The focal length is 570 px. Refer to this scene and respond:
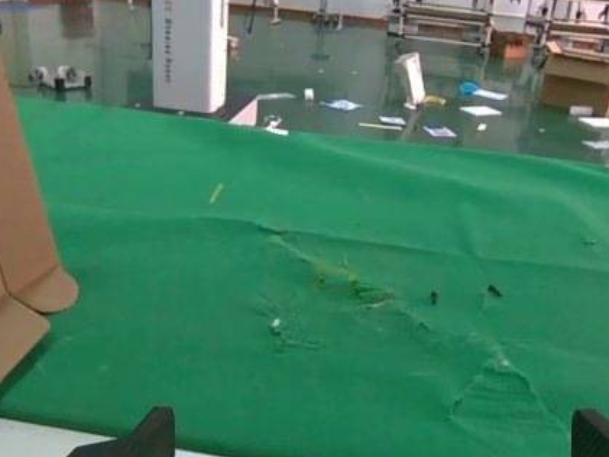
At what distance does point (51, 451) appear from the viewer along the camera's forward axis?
1.059ft

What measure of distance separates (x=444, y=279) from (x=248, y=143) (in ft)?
1.232

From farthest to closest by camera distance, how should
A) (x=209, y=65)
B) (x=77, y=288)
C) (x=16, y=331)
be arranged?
(x=209, y=65) → (x=77, y=288) → (x=16, y=331)

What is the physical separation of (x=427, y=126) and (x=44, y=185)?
324.8cm

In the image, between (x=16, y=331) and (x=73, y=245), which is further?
(x=73, y=245)

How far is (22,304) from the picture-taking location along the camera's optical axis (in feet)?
1.328

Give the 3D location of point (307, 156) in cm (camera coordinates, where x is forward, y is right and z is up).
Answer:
(74.3, 0.4, 9.5)

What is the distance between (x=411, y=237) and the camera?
56.7 cm

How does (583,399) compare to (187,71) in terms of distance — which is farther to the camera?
(187,71)

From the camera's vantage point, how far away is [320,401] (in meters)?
0.361

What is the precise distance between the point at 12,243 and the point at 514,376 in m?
0.364

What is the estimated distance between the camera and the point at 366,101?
13.278ft

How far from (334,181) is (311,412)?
371mm

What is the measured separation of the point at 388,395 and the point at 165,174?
16.00 inches

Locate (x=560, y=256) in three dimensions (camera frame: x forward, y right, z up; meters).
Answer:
(0.547, 0.251, -0.028)

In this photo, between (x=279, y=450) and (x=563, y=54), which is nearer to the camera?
(x=279, y=450)

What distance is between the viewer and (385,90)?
14.601 feet

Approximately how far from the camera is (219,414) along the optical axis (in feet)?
1.141

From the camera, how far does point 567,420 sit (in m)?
0.355

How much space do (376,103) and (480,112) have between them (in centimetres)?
77.3

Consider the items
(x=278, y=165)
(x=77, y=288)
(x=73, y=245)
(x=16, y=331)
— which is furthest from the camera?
(x=278, y=165)

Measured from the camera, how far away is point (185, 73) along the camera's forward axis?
8.188 ft

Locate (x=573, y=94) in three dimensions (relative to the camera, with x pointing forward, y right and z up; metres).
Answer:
(4.226, 2.085, 1.034)
